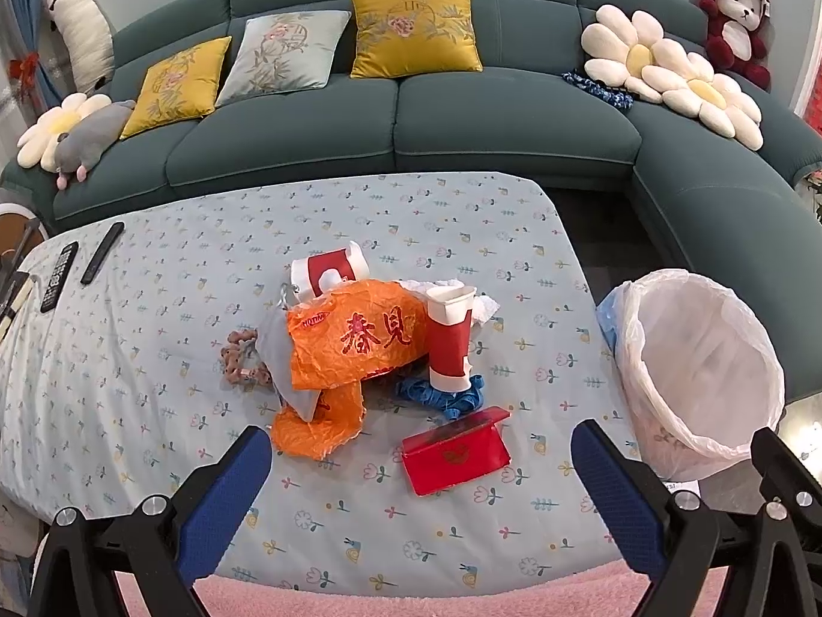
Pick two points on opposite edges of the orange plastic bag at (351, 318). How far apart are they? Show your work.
True span ≈ 8.0 cm
Endpoints: (343, 285), (367, 378)
Span in the image = sqrt((367 - 343)^2 + (378 - 285)^2) = 96 px
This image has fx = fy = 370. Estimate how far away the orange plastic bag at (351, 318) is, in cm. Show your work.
Depth = focal length * true span / span in the image = 370 * 8.0 / 96 = 30.8 cm
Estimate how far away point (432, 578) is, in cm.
24.3
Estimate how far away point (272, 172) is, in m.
0.883
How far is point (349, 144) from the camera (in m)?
0.860
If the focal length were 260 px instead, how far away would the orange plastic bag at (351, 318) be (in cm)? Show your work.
Depth = focal length * true span / span in the image = 260 * 8.0 / 96 = 21.7 cm
